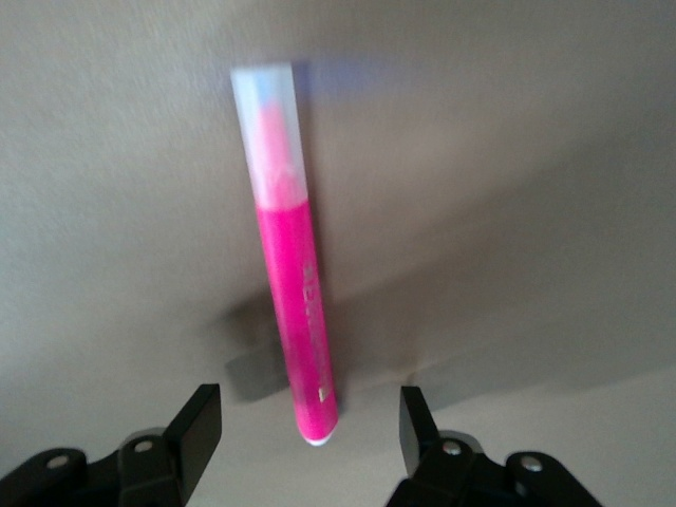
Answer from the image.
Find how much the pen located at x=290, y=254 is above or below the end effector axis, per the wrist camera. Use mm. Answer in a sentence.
That's 64 millimeters up, gripper frame.
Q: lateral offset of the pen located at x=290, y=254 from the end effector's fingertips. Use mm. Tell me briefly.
Just about 4 millimeters to the left.
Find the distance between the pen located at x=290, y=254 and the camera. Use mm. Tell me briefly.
About 123 millimeters from the camera.
